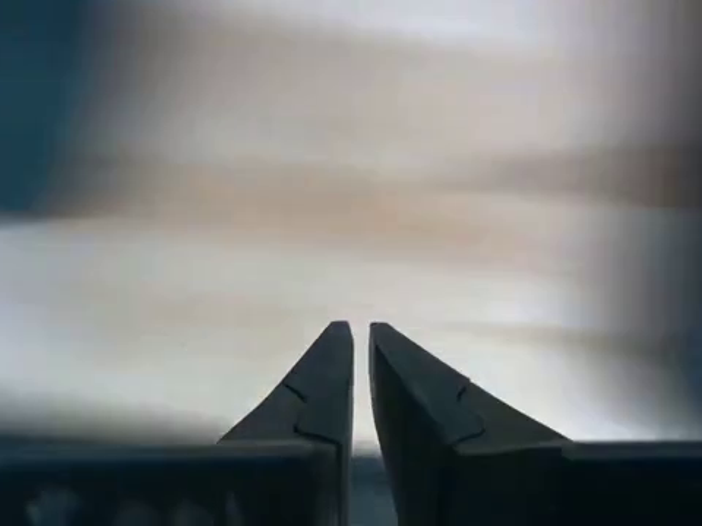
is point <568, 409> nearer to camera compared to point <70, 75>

Nope.

